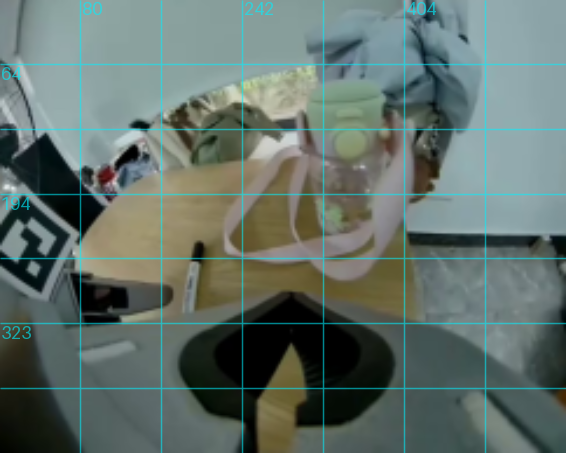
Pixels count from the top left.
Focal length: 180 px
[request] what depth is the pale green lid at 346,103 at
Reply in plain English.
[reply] In this image, the depth of the pale green lid at 346,103 is roughly 10.4 centimetres.
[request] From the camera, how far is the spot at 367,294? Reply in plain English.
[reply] The spot at 367,294 has a depth from the camera of 18.1 centimetres.
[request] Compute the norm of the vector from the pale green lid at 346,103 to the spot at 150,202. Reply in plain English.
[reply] A straight line from the pale green lid at 346,103 to the spot at 150,202 would be 56.8 centimetres long.
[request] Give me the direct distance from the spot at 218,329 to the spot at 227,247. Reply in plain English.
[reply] The spot at 227,247 lies at a distance from the spot at 218,329 of about 20.2 centimetres.
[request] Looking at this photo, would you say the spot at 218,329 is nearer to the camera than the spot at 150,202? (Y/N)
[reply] Y
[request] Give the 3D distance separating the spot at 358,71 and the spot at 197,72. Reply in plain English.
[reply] The direct distance between the spot at 358,71 and the spot at 197,72 works out to 66.1 centimetres.
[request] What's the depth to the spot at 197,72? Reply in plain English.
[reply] The depth at the spot at 197,72 is 49.5 centimetres.
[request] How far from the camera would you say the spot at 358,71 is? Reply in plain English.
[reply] Judging by eye, the spot at 358,71 is 17.9 centimetres from the camera.
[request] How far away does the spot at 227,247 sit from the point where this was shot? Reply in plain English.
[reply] The spot at 227,247 lies at roughly 26.3 centimetres from the camera.
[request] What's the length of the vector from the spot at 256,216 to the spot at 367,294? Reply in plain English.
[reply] The Euclidean distance from the spot at 256,216 to the spot at 367,294 measures 21.1 centimetres.
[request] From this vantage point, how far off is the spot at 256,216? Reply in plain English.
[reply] The spot at 256,216 has a depth from the camera of 30.6 centimetres.
